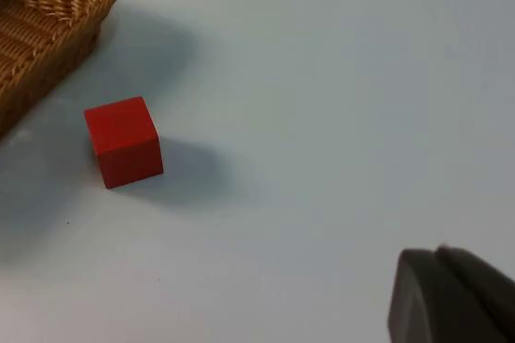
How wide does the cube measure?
~4.8cm

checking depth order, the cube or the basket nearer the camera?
the cube

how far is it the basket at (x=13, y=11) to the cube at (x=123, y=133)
~25.8cm

